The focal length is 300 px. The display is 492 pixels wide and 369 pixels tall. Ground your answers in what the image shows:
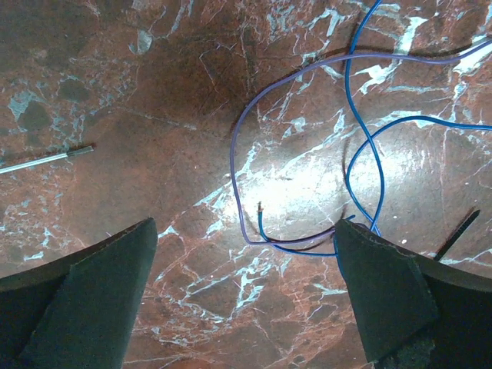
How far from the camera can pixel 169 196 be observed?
181mm

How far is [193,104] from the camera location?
15.6 cm

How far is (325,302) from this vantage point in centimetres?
23.8

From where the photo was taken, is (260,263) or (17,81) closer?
(17,81)

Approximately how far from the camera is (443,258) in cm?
22.4

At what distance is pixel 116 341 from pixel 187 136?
10.1 centimetres

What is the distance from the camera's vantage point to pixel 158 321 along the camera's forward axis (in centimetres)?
23.6

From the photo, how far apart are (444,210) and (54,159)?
242mm

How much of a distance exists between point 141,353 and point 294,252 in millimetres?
162

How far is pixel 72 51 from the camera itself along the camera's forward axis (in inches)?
5.48

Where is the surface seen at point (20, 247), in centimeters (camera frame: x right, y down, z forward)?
(-14.6, 4.0, 19.2)

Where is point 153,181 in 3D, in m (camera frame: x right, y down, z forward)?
(-0.055, -0.003, 0.175)

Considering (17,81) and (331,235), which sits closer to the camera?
(17,81)

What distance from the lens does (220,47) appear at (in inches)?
5.64

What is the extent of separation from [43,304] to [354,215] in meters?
0.169

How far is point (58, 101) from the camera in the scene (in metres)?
0.150

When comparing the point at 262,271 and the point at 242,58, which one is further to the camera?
the point at 262,271
